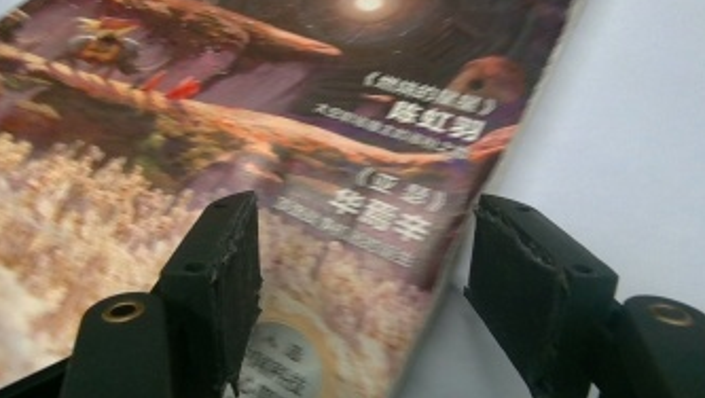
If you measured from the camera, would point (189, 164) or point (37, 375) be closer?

Point (37, 375), it seems.

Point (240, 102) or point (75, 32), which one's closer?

Point (240, 102) is the nearer one.

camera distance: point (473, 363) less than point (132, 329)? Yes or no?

no

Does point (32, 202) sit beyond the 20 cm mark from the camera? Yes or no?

no

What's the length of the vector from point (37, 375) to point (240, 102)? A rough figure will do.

The distance is about 9 cm.

